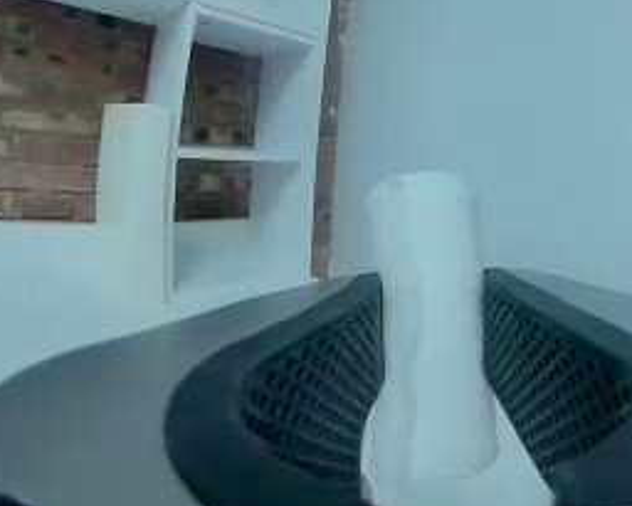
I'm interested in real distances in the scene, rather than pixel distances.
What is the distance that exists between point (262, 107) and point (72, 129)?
41.7 cm

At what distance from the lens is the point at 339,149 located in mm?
1127

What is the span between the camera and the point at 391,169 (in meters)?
0.977

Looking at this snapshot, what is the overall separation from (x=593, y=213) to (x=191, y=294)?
2.449 feet

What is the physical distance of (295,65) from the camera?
73.8 centimetres

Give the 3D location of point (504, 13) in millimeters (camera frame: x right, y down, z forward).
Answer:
(410, -513, 630)

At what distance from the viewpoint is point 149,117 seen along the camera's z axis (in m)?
0.541

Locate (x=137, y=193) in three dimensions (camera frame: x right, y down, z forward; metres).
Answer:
(-0.270, -0.074, 0.568)

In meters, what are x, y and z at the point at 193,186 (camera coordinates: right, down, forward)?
(-0.297, -0.147, 0.921)

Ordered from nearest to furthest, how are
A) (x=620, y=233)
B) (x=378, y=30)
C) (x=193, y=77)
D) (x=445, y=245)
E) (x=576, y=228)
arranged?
(x=445, y=245)
(x=620, y=233)
(x=576, y=228)
(x=193, y=77)
(x=378, y=30)

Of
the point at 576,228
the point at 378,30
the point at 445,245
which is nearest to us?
the point at 445,245

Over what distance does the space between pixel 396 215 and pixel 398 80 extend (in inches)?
36.45

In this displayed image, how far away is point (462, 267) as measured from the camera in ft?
0.365

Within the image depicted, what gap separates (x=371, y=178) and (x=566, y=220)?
545 millimetres

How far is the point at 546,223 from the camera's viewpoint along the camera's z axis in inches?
26.73

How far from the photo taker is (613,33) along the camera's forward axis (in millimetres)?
468

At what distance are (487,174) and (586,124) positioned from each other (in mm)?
247

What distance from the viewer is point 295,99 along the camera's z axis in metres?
0.753

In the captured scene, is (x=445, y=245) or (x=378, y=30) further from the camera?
(x=378, y=30)

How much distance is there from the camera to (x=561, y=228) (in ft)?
2.159

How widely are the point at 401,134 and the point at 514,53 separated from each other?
37.2cm

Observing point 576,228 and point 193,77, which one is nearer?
point 576,228

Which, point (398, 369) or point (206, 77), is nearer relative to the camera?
point (398, 369)
